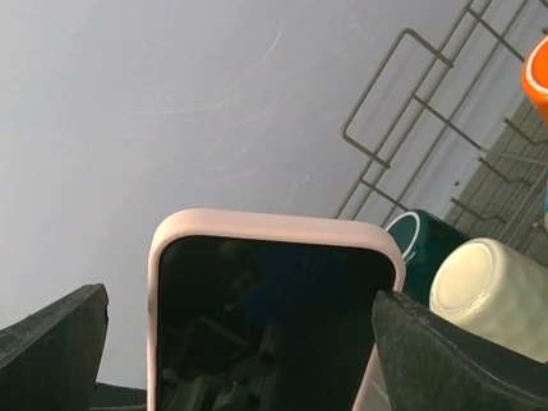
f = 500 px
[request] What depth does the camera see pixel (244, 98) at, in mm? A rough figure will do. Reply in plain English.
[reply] Its depth is about 600 millimeters.
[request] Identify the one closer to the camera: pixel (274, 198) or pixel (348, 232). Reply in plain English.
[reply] The nearer one is pixel (348, 232).
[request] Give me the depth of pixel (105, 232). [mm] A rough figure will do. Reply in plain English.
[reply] That's 590 millimeters.
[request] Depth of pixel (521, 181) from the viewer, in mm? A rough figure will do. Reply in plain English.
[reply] Somewhere near 580 millimeters.
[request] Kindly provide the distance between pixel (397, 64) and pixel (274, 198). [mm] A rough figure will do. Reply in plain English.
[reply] Roughly 229 millimeters.
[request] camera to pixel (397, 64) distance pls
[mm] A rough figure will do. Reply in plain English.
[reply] Pixel (397, 64) sits about 650 millimeters away.
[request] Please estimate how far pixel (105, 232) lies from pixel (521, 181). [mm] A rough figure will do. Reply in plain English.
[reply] Roughly 485 millimeters.
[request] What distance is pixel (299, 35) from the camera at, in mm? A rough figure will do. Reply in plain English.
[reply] Estimated at 601 millimeters.
